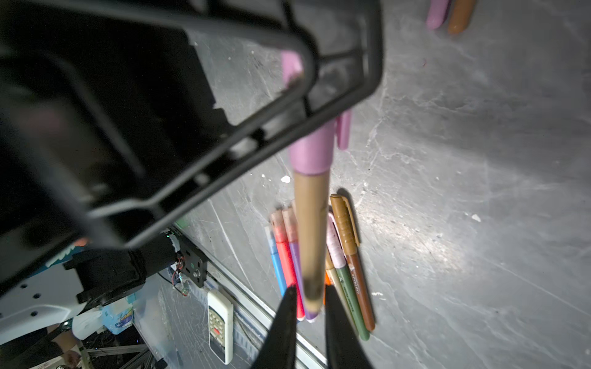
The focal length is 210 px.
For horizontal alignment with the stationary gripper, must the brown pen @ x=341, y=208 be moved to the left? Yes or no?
yes
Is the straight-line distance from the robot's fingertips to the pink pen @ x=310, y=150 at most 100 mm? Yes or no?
yes
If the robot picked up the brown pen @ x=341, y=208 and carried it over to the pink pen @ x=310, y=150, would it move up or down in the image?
up
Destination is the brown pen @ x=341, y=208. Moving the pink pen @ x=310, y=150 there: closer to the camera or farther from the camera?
farther
